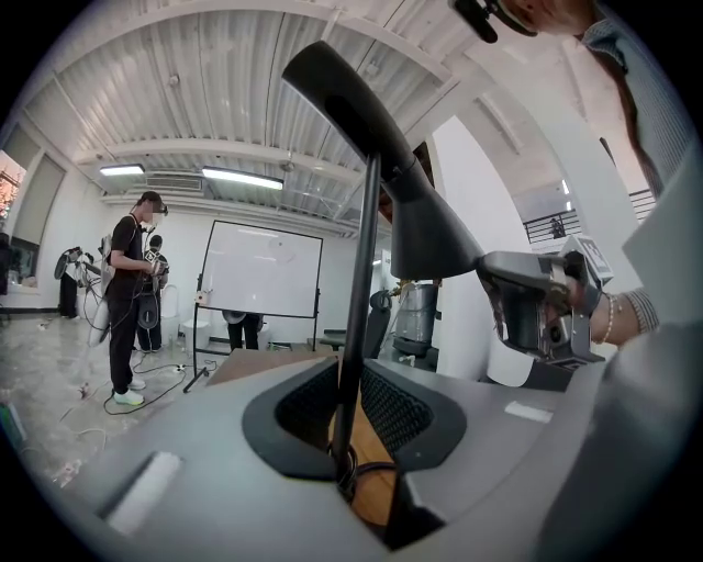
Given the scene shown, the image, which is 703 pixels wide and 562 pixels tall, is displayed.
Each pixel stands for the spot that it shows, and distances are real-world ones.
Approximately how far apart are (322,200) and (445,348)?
296.2 centimetres

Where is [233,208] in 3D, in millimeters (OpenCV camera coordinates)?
(-2188, -1330, 2547)

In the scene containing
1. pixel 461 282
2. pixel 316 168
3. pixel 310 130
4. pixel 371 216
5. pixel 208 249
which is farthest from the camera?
pixel 316 168

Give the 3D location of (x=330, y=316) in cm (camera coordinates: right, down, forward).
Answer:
(-46.9, 79.2, 348.6)

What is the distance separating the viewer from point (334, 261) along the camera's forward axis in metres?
3.652

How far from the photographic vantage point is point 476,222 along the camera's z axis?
4.108ft

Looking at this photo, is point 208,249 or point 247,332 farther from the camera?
point 247,332

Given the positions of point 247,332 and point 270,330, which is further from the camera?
point 270,330

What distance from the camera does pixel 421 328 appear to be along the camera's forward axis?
2.184 meters

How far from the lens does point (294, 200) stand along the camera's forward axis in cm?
300.7

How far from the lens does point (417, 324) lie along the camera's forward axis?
225.2 centimetres

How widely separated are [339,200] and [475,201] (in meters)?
2.305

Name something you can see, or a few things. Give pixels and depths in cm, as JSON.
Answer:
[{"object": "pole", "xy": [358, 307], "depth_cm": 9.7}]

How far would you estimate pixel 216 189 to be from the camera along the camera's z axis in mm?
2446

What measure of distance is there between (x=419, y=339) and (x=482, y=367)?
3.712 ft

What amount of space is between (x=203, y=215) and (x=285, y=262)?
276.1cm

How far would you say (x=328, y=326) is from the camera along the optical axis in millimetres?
3449

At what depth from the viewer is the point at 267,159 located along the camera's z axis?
1.741m
